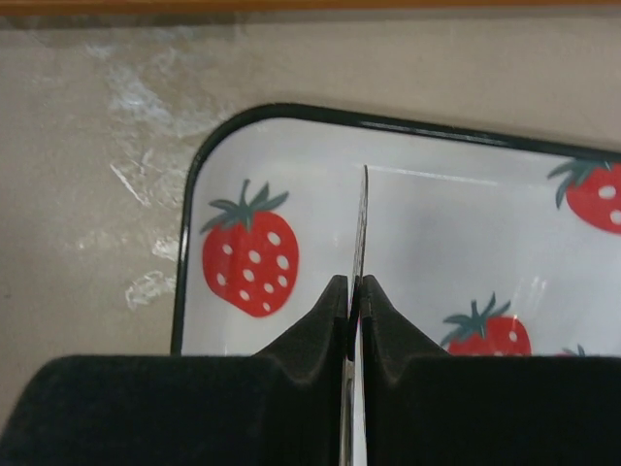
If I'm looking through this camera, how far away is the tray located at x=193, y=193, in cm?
approx. 19.2 centimetres
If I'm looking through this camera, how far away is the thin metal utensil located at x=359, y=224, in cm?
approx. 20.8 centimetres
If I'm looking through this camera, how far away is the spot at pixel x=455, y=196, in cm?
approx. 20.7 centimetres
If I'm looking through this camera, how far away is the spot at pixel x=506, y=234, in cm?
approx. 20.9 centimetres
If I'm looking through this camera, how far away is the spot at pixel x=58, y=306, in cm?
approx. 20.8 centimetres
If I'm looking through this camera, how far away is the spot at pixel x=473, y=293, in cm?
approx. 21.0 centimetres
